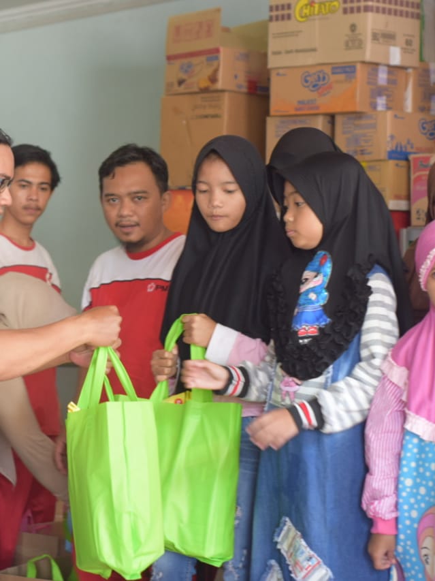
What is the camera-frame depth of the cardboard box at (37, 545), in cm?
297.1
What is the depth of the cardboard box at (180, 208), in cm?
409.0
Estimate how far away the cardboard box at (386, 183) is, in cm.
385.5
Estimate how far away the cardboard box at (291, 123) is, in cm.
406.6
